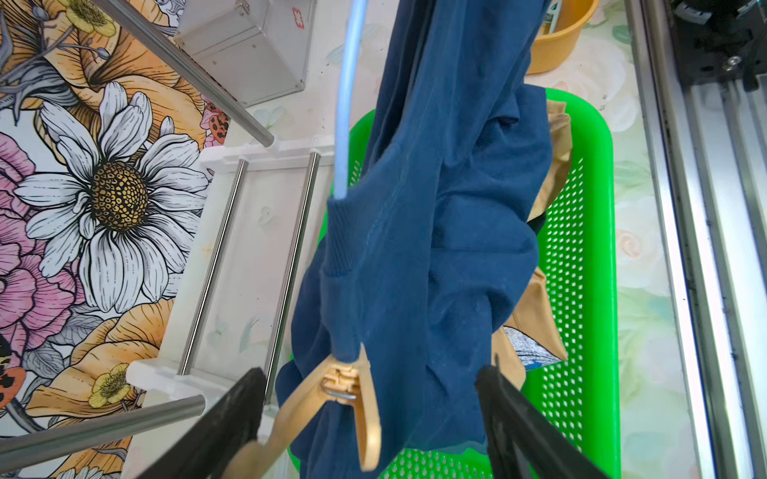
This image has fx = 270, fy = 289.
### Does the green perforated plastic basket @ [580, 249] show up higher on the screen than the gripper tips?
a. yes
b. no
a

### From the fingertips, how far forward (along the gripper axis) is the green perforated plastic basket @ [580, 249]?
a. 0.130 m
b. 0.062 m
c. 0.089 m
a

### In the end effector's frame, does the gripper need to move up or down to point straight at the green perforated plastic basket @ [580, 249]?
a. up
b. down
b

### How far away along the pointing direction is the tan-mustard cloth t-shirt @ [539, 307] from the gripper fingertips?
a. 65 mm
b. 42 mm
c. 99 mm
c

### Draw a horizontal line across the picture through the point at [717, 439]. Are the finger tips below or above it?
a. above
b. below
a

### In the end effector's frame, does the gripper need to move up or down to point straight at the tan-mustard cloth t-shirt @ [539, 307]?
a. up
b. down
b

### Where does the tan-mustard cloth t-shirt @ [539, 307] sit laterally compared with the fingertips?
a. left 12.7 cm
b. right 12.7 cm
b

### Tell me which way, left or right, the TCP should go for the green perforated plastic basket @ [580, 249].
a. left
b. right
b

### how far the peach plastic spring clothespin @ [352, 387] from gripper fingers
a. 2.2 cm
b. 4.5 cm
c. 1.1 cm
c

